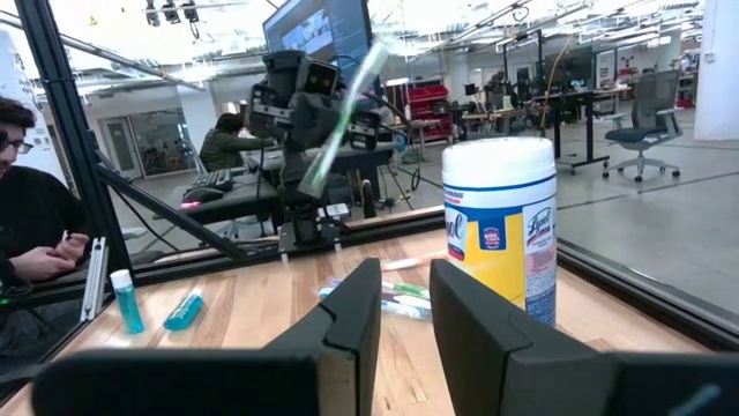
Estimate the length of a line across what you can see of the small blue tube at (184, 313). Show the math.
True size: about 7.0 cm
Edge pixels: (171, 329), (201, 294)
Apparent size = sqrt((201 - 171)^2 + (329 - 294)^2) = 46 px
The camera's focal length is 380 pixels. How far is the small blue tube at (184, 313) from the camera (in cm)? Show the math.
Depth = focal length * true size / apparent size = 380 * 7.0 / 46 = 57.8 cm
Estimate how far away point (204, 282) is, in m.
0.69
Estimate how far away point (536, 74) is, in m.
5.08
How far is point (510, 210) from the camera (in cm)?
33.8
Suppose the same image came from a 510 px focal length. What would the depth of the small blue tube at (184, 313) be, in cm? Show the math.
Depth = focal length * true size / apparent size = 510 * 7.0 / 46 = 77.6 cm
